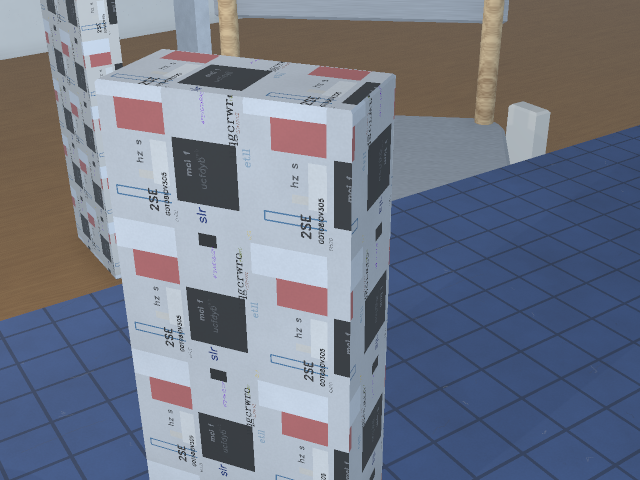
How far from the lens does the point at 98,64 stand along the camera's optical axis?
60.61 inches

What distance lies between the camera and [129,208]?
0.28 meters

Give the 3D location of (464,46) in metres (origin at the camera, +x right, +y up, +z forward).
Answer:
(0.585, 0.784, 3.369)

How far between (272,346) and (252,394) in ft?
0.08

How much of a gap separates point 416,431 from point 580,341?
12.2 centimetres

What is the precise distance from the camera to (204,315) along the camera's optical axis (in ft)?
0.95

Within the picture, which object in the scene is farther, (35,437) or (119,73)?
(35,437)

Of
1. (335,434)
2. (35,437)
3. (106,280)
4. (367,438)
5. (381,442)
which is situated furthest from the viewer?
(106,280)

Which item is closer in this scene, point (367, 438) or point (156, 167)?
point (156, 167)

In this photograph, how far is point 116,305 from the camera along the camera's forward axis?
49.6cm

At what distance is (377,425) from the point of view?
1.060 feet

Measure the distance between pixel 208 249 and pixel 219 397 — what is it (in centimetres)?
6.2

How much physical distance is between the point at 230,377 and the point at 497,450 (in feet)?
0.49

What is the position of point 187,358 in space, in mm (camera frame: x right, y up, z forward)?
(-48, -43, 301)

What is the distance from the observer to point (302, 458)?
0.988 feet

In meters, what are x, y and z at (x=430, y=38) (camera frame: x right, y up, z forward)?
(0.463, 0.845, 3.486)

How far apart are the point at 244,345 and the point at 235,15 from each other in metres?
0.99

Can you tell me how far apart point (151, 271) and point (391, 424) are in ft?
0.54

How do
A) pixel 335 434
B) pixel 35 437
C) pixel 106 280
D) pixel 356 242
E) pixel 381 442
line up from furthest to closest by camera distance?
pixel 106 280 → pixel 35 437 → pixel 381 442 → pixel 335 434 → pixel 356 242

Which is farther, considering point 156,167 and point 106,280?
point 106,280

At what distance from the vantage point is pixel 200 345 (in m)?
0.30

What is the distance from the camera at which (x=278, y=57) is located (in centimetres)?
324.7

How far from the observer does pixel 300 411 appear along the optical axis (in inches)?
11.47
